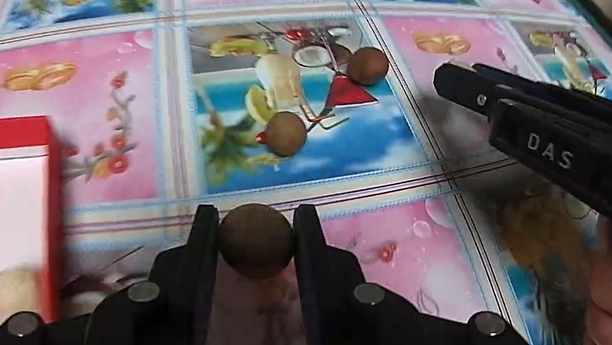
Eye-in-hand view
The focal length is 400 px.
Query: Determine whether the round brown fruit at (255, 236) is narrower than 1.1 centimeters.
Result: no
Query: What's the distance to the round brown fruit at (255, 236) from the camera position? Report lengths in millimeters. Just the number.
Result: 109
